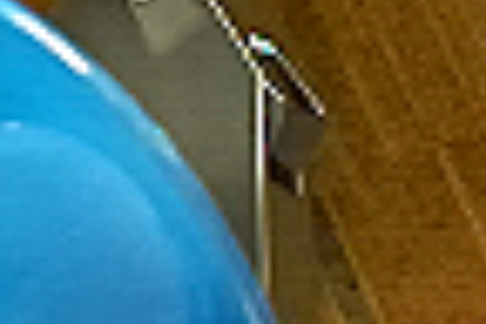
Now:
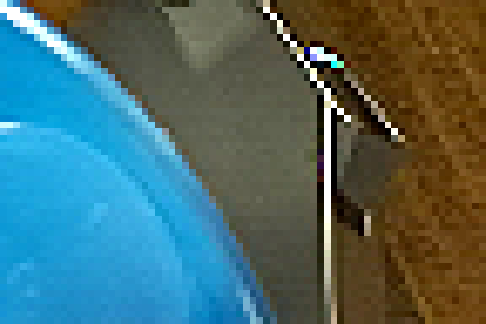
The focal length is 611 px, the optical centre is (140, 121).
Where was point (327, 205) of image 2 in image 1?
[259, 167]
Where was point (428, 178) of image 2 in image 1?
[355, 143]
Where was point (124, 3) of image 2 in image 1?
out of view
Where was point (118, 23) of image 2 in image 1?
[89, 14]
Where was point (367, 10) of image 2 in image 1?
out of view
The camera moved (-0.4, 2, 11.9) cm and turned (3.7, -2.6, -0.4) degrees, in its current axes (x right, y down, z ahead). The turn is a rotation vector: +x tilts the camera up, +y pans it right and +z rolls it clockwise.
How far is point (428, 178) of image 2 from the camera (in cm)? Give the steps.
Match in image 1: (355, 143)
Lens distortion: small
Corrected for the turn = (355, 143) rotated by (-3.7, 2.6, 0.4) degrees = (387, 185)
Disparity in x = 387 - 428 = -41 px
Pixels from centre = 387 - 140 = 247 px
Depth = (focal length * move right - pixels from centre * move ahead) / disparity = (611 * (-0.4) - 247 * 11.9) / (-41) = (-244.4 - 2939.3) / (-41) = -3183.7 / (-41) = 77.7 cm
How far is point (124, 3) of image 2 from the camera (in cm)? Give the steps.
Match in image 1: out of view, so can't triangulate
Depth by eye ≈ 65.5 cm
